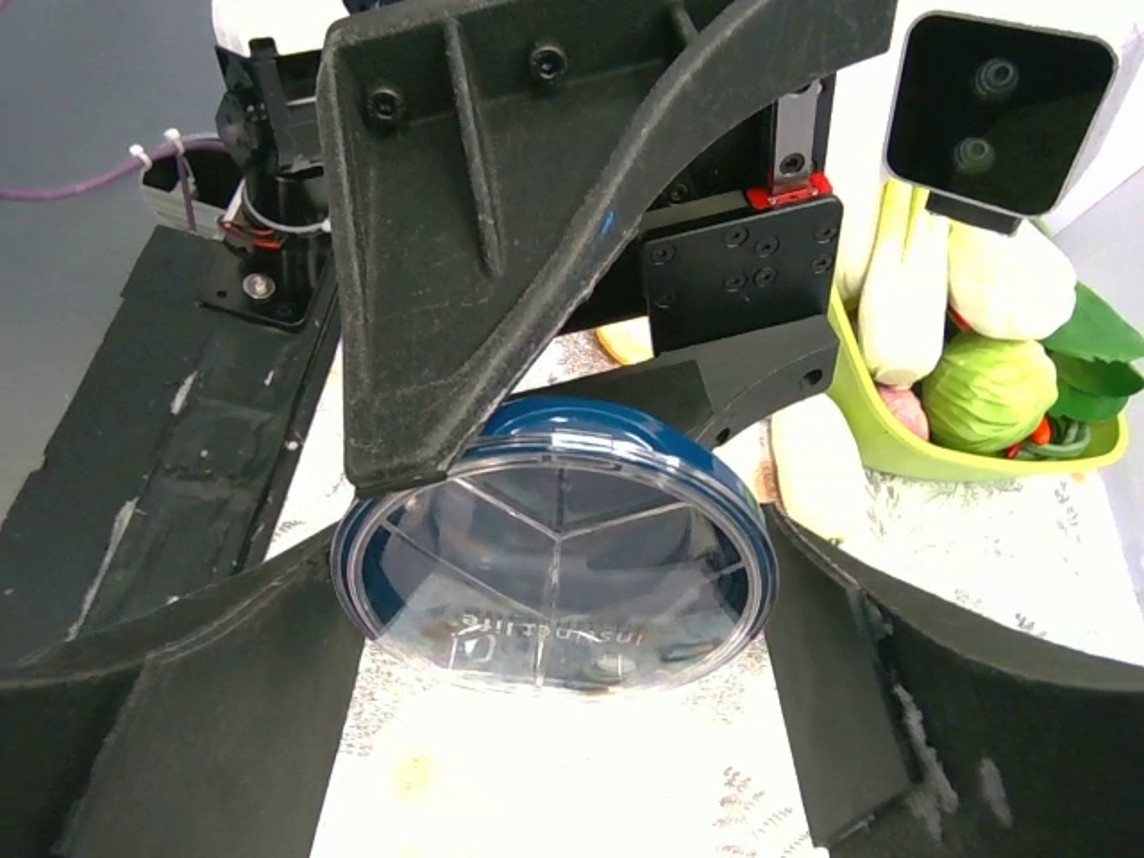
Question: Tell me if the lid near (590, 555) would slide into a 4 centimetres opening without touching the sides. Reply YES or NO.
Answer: NO

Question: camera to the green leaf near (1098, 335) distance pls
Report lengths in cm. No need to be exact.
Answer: 55 centimetres

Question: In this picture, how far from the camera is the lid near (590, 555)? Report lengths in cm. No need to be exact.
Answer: 11 centimetres

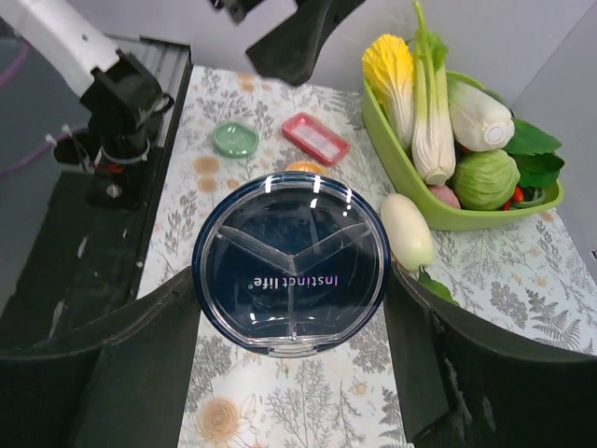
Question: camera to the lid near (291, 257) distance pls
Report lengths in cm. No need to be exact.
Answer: 13 centimetres

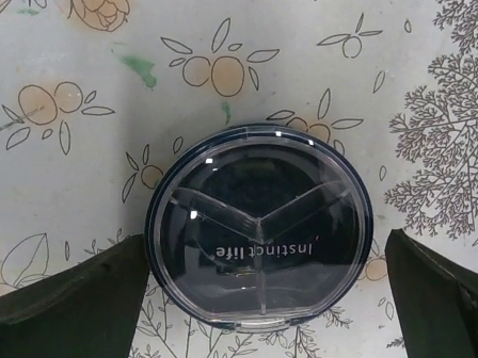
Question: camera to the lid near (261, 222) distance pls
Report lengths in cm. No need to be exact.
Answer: 14 centimetres

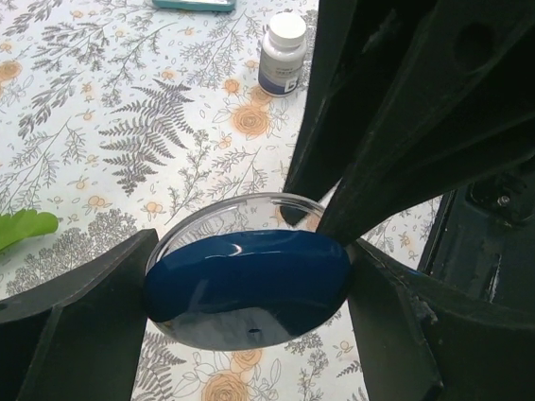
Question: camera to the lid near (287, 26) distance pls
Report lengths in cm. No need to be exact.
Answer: 39 centimetres

